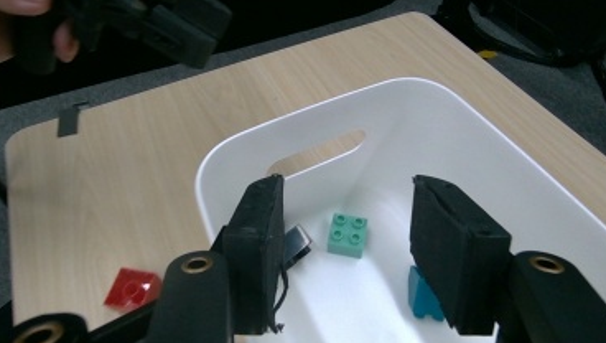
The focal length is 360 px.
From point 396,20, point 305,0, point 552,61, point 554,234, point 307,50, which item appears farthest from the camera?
point 552,61

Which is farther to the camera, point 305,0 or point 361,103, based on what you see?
point 305,0

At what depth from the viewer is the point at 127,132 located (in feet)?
1.38

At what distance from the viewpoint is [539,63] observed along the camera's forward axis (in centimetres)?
147.6

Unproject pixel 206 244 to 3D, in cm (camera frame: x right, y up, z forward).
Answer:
(-8.9, -6.9, 33.6)

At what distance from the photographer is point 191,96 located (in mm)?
457

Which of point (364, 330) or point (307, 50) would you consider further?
point (307, 50)

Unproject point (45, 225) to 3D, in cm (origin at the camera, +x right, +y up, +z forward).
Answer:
(-24.8, -5.2, 35.2)

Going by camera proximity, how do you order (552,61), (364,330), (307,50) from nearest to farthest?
(364,330)
(307,50)
(552,61)

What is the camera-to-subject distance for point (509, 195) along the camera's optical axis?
0.737ft

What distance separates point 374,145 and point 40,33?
0.824 feet

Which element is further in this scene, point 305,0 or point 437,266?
point 305,0

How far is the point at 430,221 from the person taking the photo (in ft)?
0.28

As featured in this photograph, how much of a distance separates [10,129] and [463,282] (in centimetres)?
158.6

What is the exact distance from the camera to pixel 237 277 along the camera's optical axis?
70 mm

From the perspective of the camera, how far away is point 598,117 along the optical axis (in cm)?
130.1

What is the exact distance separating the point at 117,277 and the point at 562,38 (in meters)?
1.74

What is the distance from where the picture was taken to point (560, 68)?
146.8cm

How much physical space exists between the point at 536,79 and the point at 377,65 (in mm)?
1282

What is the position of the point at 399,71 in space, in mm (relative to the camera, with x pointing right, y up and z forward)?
(131, 135, 483)

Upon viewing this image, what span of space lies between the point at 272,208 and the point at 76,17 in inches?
7.71

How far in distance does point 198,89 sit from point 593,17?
1523 millimetres

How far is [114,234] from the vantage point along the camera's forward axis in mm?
344
